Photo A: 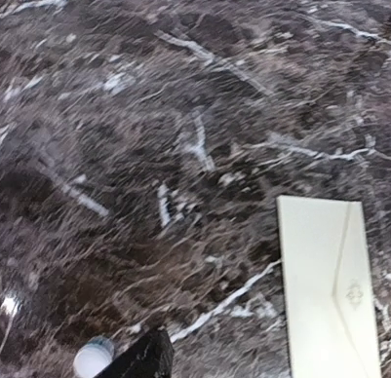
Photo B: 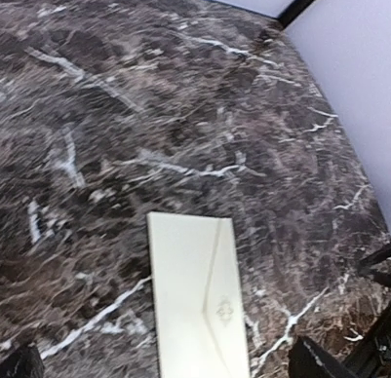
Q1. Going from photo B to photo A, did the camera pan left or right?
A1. left

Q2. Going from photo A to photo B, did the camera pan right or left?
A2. right

